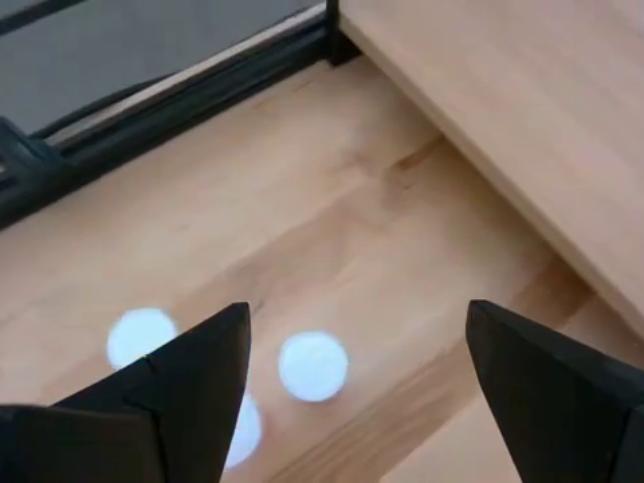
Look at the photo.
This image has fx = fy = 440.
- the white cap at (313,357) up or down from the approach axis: down
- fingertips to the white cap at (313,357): 6.1 cm
